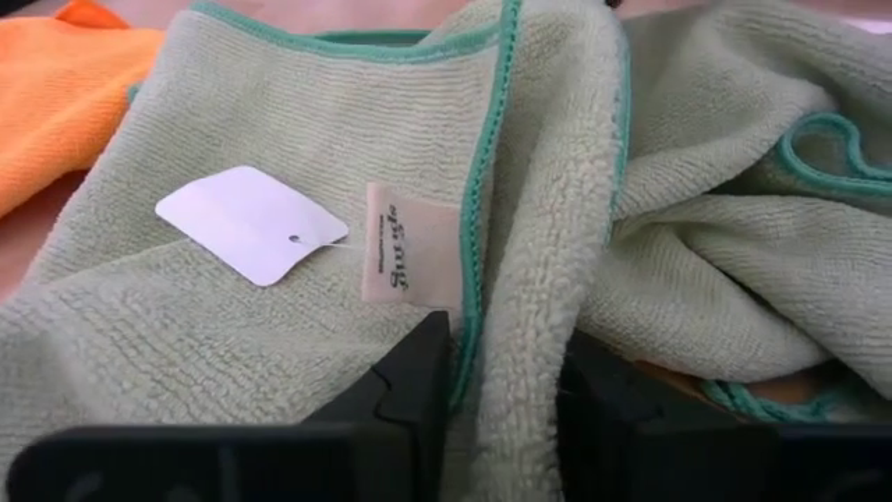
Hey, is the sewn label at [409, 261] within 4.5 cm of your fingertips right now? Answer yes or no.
Yes
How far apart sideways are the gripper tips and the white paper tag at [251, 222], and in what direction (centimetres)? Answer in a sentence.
Lining my fingers up with the white paper tag at [251, 222] takes a sideways move of 6.9 cm left.
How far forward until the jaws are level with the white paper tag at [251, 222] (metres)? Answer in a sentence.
The approach-axis offset between the TCP and the white paper tag at [251, 222] is 0.033 m.
